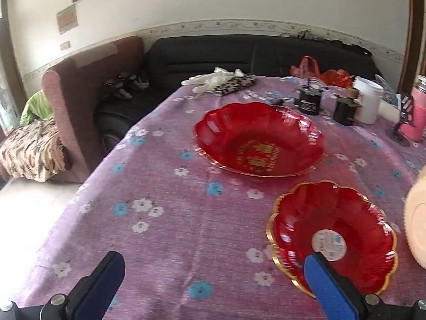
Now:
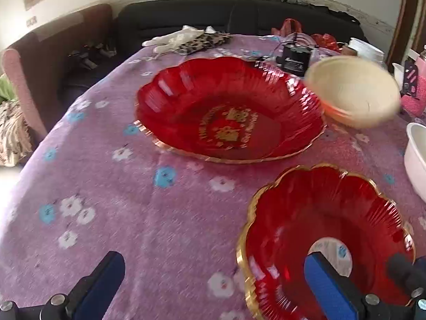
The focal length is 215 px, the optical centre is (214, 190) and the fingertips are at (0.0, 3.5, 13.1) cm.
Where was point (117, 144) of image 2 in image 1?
[176, 164]
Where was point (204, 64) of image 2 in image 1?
[240, 108]
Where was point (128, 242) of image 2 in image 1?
[191, 228]
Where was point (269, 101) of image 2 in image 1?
[287, 138]
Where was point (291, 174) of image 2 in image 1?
[302, 186]
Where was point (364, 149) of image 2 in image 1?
[360, 171]
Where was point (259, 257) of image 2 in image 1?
[281, 236]
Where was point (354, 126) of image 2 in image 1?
[353, 153]
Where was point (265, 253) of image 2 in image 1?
[284, 235]
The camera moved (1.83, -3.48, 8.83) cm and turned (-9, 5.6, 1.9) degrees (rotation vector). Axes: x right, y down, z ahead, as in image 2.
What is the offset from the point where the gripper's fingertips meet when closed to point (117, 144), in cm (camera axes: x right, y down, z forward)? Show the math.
Same point in image 1: (176, 164)
Lens distortion: too large to triangulate
Depth ≈ 22.3 cm
Right of the camera ≈ -11.1 cm
Down from the camera ≈ -5.3 cm
Offset = (right, down, depth) - fingertips = (-11.1, -5.3, 22.3) - (0.0, 3.5, 13.1) = (-11.1, -8.8, 9.2) cm
If I closed now, would that point be between the fingertips? no
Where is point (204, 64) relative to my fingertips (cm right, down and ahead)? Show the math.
Same point in image 1: (240, 108)
Lens distortion: too large to triangulate
Depth ≈ 26.0 cm
Right of the camera ≈ -1.4 cm
Down from the camera ≈ -17.4 cm
Offset = (right, down, depth) - fingertips = (-1.4, -17.4, 26.0) - (0.0, 3.5, 13.1) = (-1.4, -20.9, 12.9) cm
If I closed now, would that point be between the fingertips? no
